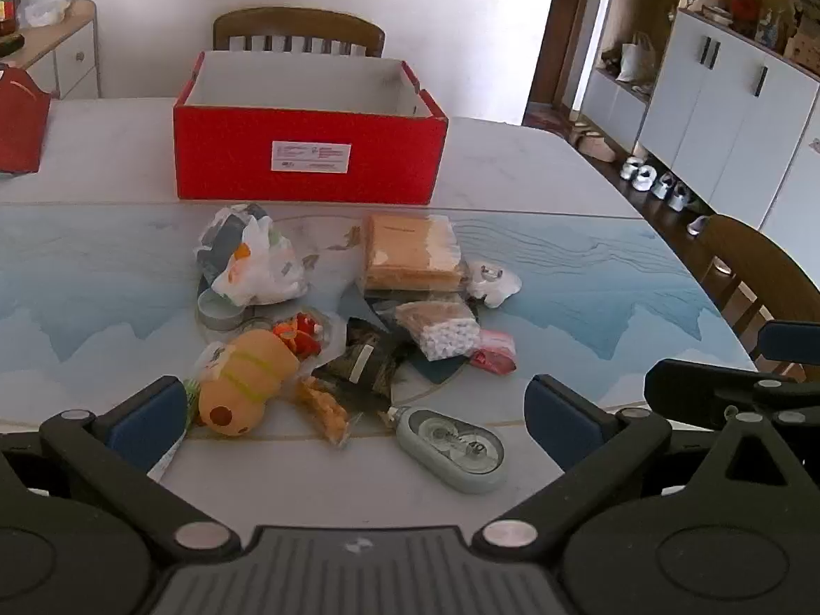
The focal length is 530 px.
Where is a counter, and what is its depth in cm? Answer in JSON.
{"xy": [11, 279], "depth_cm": 41.1}
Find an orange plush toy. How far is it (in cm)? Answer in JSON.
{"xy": [248, 381], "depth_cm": 31.4}
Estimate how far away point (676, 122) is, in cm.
222.4
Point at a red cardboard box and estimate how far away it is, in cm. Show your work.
Pixel: (309, 153)
Opposite edges: (174, 125), (446, 130)
Apparent span = sqrt((446 - 174)**2 + (130 - 125)**2) = 272 px
Actual span ~ 27.6 cm
Distance from the camera = focal length * actual span / apparent span = 530 * 27.6 / 272 = 53.8 cm
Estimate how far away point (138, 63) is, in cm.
130.4
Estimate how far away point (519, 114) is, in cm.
155.7
